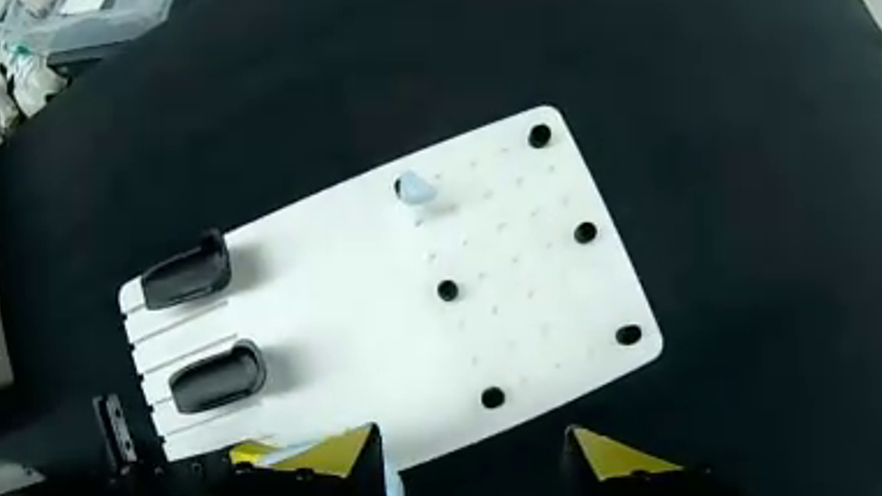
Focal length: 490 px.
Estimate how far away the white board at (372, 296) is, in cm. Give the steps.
Real size ≈ 15.8 cm
Edges: (328, 191), (440, 455)
Apparent size = sqrt((440 - 328)^2 + (455 - 191)^2) = 287 px
Distance = focal length * real size / apparent size = 490 * 15.8 / 287 = 27.0 cm
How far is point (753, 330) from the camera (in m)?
0.27
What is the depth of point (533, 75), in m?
0.29
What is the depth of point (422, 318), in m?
0.26
